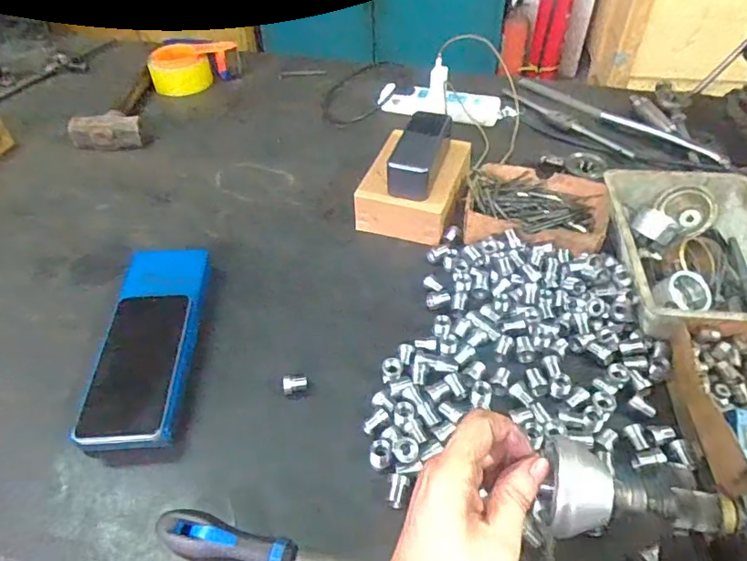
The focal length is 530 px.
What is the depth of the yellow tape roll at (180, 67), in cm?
102.3
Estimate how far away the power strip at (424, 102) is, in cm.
91.5
